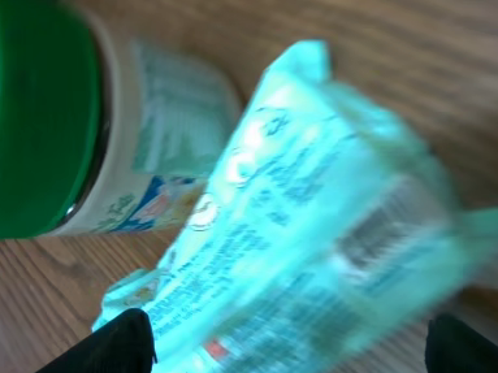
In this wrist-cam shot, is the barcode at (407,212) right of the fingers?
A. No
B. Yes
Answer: B
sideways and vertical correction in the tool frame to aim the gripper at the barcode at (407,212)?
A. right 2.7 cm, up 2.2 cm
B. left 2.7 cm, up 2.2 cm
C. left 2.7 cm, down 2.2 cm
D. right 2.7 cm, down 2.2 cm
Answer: A
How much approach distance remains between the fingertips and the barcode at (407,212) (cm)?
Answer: 1.5 cm
